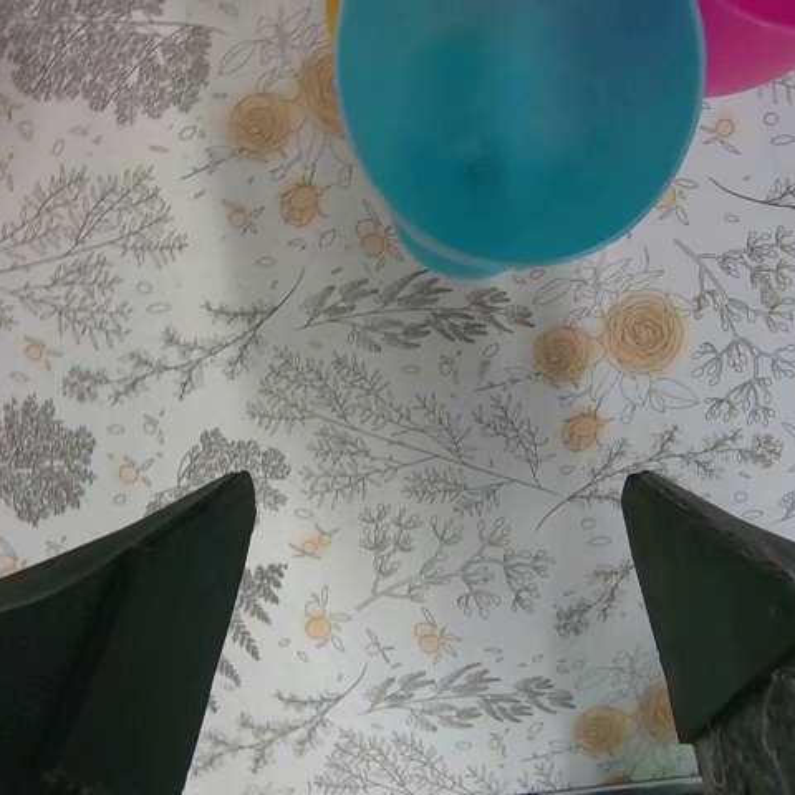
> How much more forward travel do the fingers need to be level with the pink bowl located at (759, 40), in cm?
8.1 cm
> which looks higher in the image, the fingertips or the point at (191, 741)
the fingertips
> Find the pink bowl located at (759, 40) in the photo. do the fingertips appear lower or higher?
lower
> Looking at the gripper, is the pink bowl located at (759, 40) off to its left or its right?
right
